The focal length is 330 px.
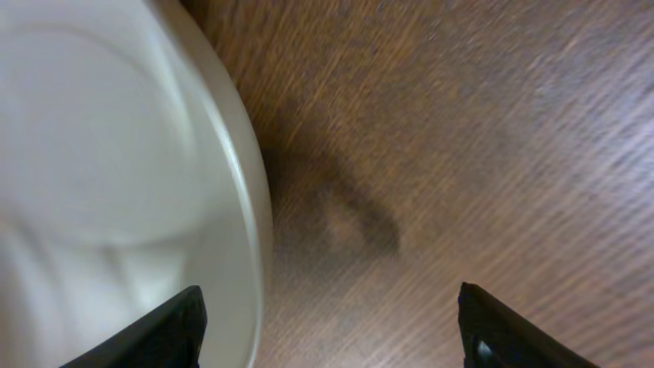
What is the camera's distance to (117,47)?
0.113m

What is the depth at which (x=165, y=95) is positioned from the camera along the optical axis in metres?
0.115

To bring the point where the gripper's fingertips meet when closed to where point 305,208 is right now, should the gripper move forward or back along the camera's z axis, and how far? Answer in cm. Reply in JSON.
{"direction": "forward", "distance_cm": 2.9}

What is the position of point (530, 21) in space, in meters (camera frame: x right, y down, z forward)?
(0.056, -0.044, 0.089)

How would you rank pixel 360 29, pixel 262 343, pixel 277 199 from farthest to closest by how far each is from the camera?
pixel 262 343
pixel 277 199
pixel 360 29

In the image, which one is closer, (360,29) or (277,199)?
(360,29)

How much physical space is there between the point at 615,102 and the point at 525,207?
37 millimetres

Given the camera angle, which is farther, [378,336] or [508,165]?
[378,336]

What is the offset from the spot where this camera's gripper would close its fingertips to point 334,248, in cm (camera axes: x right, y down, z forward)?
(0.4, -0.9, 3.3)

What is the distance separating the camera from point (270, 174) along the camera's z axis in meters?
0.123

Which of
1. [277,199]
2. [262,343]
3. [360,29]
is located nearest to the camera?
[360,29]

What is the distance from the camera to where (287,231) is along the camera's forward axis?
0.424 feet

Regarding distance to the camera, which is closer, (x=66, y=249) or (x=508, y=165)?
(x=508, y=165)

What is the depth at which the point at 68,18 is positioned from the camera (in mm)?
114

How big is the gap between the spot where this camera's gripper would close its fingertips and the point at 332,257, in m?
0.035

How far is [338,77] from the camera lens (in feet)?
0.346

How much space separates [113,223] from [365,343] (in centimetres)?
12.2

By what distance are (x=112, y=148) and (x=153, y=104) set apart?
0.099ft

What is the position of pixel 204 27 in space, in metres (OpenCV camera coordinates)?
(-0.040, -0.052, 0.109)

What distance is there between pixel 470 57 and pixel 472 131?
0.022 m

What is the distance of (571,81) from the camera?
0.092m

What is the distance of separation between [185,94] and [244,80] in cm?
2.1

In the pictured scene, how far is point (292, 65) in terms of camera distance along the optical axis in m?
0.107

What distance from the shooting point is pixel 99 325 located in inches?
6.88

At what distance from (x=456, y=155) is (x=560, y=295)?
0.063 metres

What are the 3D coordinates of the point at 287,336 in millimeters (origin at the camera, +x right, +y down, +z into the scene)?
(-16, 69, 149)

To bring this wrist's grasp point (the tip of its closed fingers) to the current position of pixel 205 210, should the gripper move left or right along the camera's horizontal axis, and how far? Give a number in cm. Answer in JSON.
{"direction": "left", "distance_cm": 4.6}
